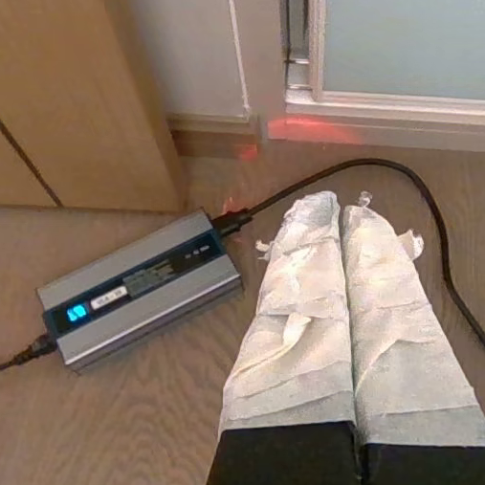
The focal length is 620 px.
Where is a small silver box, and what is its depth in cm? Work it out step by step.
Location: (164, 276)
Opposite edges: (49, 334), (224, 248)
Span in pixels = √((224 - 49)² + (334 - 248)²) = 195 px
True span ≈ 22.9 cm
Depth = focal length × true span / span in pixels = 620 × 22.9 / 195 = 72.8 cm
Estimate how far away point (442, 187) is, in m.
0.840
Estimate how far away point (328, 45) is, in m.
0.729
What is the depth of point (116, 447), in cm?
72.4
